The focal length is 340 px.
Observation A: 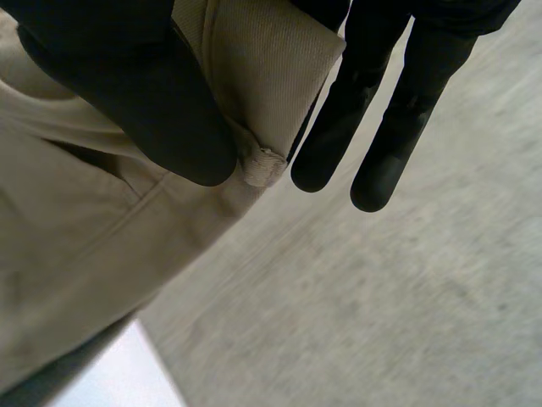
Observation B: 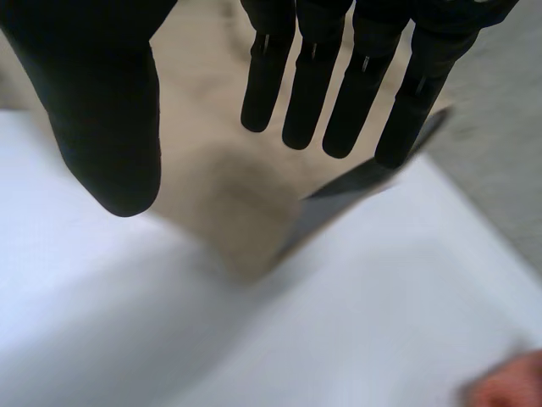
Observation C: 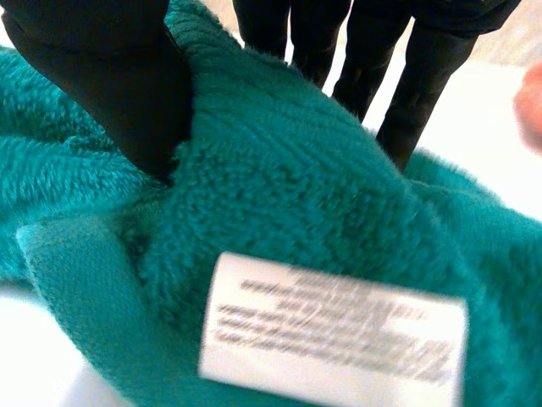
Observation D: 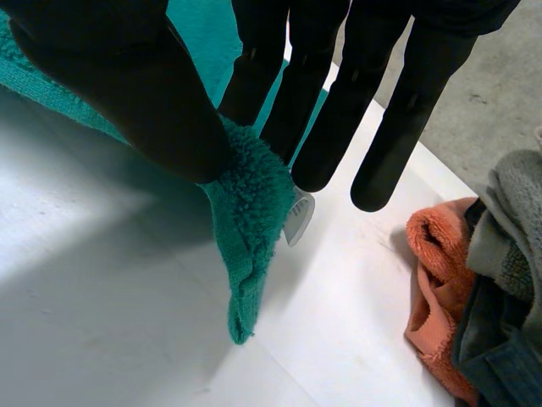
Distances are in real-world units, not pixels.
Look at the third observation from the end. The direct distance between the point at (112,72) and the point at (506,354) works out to 17.1 inches.
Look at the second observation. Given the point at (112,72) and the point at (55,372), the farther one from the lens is the point at (55,372).
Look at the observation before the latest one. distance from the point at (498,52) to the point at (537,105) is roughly 14.0 inches
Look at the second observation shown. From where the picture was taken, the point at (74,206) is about 8.1 inches away.
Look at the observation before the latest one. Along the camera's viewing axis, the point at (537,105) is 10.6 inches out.
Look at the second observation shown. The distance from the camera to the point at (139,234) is 8.5 inches.
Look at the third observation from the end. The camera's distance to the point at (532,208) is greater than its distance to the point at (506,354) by 6.8 inches.
